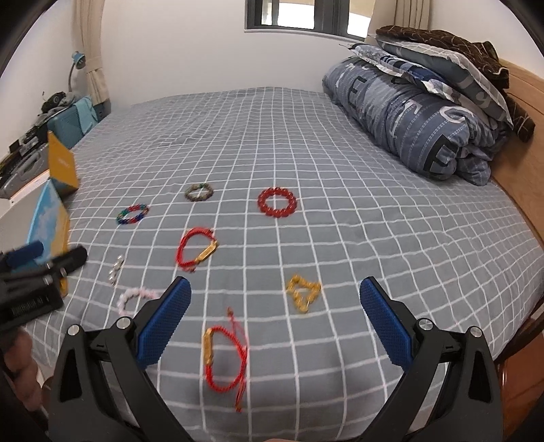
Question: Locate the bed with one point.
Answer: column 340, row 163

